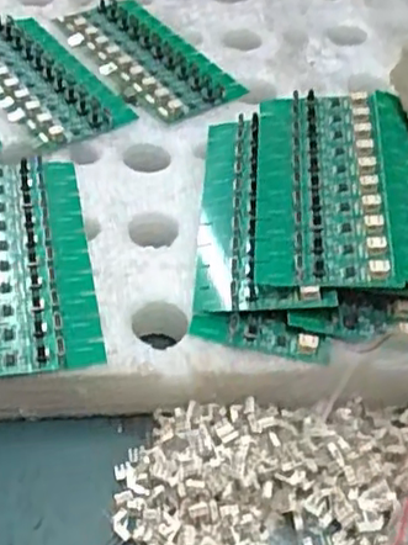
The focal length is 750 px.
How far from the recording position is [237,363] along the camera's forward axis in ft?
1.075

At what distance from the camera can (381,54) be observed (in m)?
0.506

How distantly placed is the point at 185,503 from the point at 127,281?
107mm

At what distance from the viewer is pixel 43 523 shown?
29.9 cm

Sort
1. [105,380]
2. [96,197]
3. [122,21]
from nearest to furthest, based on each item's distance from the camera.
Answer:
[105,380]
[96,197]
[122,21]

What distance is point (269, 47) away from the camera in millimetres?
517

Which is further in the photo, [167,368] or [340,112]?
[340,112]

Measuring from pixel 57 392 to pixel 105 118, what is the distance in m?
0.182

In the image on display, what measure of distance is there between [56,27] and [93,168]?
0.149 metres

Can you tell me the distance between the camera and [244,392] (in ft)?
1.097

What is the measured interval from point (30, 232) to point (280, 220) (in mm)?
121

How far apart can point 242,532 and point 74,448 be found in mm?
83

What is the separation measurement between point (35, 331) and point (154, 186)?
119 mm

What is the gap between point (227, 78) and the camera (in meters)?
0.479

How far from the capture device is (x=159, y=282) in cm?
35.4

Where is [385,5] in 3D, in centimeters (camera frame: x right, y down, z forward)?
(12.2, -18.2, 53.2)

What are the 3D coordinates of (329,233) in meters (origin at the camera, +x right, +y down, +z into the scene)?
(0.056, -0.017, 0.348)

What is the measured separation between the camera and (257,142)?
1.345 ft

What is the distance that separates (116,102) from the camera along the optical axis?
1.483 ft

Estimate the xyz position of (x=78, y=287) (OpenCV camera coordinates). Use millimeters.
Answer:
(-59, 7, 345)

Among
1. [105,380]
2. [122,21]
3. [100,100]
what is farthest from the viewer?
[122,21]

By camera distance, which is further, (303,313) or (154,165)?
(154,165)

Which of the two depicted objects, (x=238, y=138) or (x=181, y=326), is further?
(x=238, y=138)
